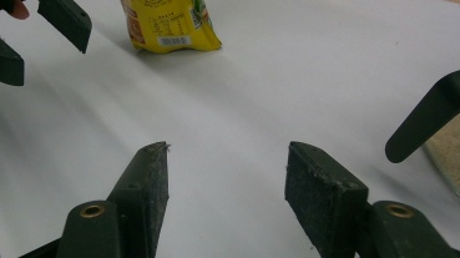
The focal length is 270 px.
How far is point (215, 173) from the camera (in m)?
0.198
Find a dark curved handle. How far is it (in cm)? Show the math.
Pixel: (429, 116)
Edges: (420, 102), (441, 129)
Span in the image = √((441 - 420)² + (129 - 102)²) = 34 px
True span ≈ 1.6 cm
Depth = focal length × true span / span in the image = 270 × 1.6 / 34 = 12.7 cm
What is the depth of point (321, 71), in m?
0.241
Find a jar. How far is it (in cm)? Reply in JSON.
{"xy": [450, 152], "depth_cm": 17.5}
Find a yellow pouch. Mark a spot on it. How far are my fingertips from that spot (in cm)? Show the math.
Where the fingertips would meet: at (227, 170), depth ≈ 11.2 cm
Yellow pouch: at (171, 24), depth ≈ 25.3 cm
Ahead = object depth - fingertip depth = 25.3 - 11.2 = 14.1 cm
Right of the fingertips ≈ -4.1 cm
Down from the fingertips ≈ -12.6 cm
Distance = √(ahead² + right² + down²) = √(14.1² + (-4.1)² + (-12.6)²) = 19.3 cm
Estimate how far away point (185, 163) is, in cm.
20.7
